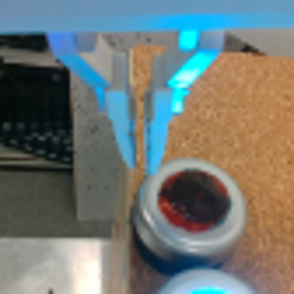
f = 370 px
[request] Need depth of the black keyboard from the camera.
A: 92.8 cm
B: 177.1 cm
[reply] B: 177.1 cm
